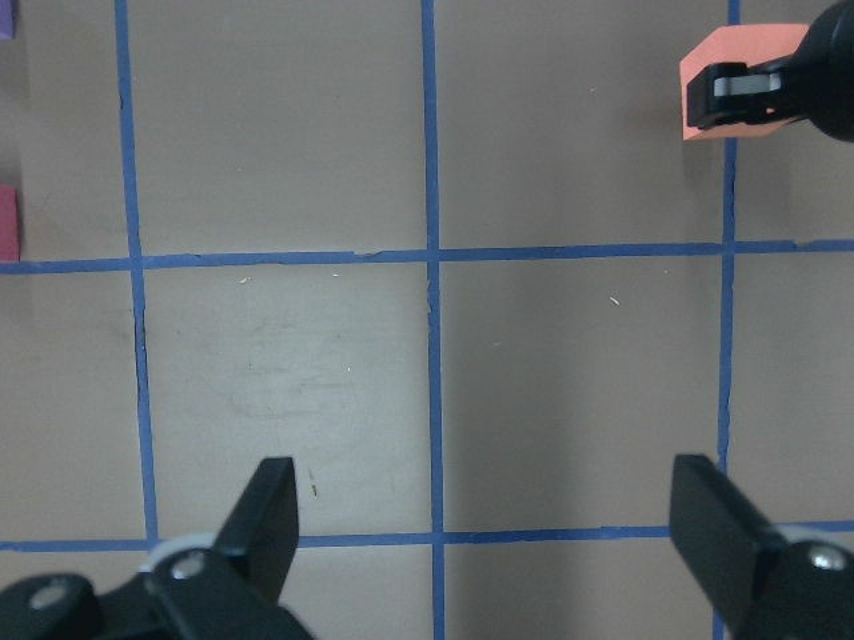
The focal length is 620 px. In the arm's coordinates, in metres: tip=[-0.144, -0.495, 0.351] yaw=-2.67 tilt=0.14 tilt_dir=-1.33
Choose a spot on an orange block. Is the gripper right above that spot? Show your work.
Orange block: pixel (751, 46)
Spot straight below the gripper: (448, 335)
Offset right in the picture ≈ 0.172 m
Offset up in the picture ≈ 0.178 m
Picture right, in the arm's axes = (cos(yaw), sin(yaw)) = (cos(-2.67), sin(-2.67)) = (-0.891, -0.454)
Picture up, in the arm's axes = (-sin(yaw), cos(yaw)) = (0.454, -0.891)
Move = offset right · picture right + offset up · picture up = 0.172 · (-0.891, -0.454) + 0.178 · (0.454, -0.891) = (-0.072, -0.237) m
New position = tip + move = (-0.144, -0.495) + (-0.072, -0.237) = (-0.216, -0.732) m
Distance to move = √((-0.072)² + (-0.237)²) = 0.248 m
Lined up (within 0.02 m)? 0.248 ≥ 0.02, so no
